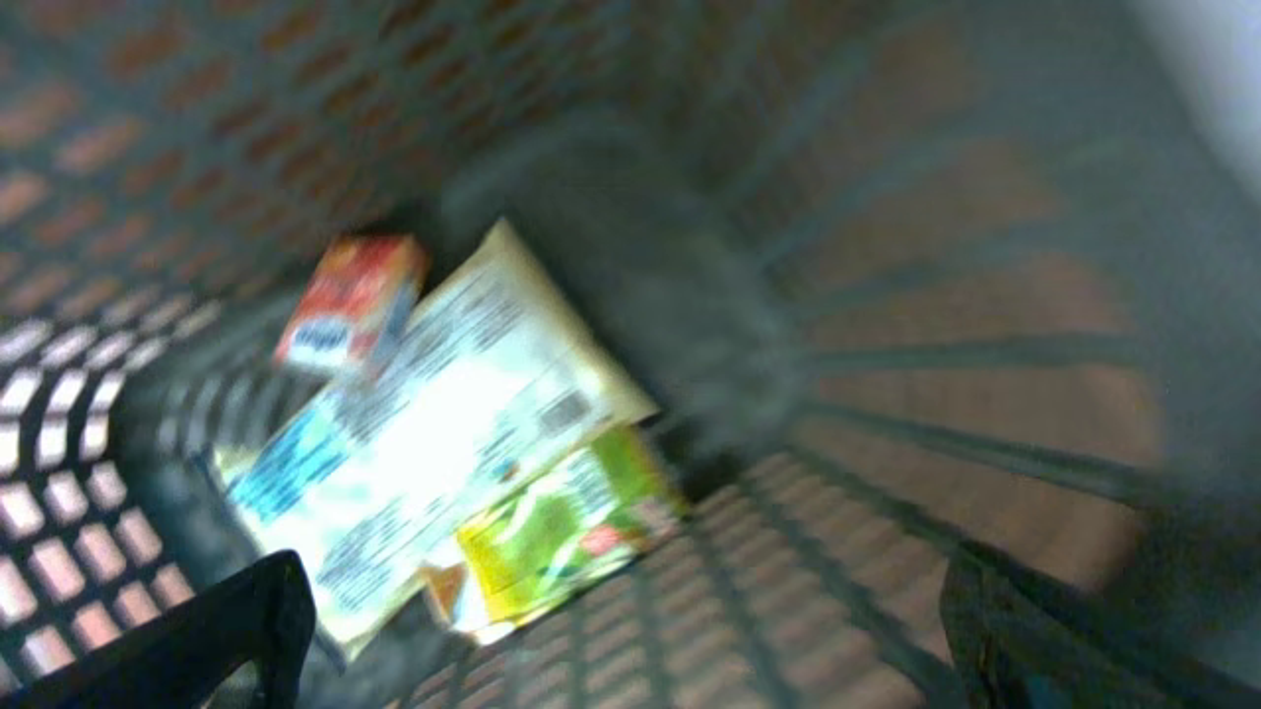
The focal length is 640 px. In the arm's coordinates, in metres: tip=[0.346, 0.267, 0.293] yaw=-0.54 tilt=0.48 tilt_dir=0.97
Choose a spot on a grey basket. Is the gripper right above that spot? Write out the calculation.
Grey basket: at (881, 215)
Spot straight below the gripper: (613, 433)
Gap right in the picture ≈ 0.093 m
Gap up in the picture ≈ 0.087 m
Picture right, in the arm's axes = (cos(yaw), sin(yaw)) = (cos(-0.54), sin(-0.54)) = (0.858, -0.514)
Picture up, in the arm's axes = (-sin(yaw), cos(yaw)) = (0.514, 0.858)
Move = gap right × picture right + gap up × picture up = 0.093 × (0.858, -0.514) + 0.087 × (0.514, 0.858) = (0.125, 0.027) m
Target = tip + move = (0.346, 0.267) + (0.125, 0.027) = (0.471, 0.294) m
Distance to move = √(0.125² + 0.027²) = 0.128 m
Lined up (within 0.02 m)? 0.128 ≥ 0.02, so no
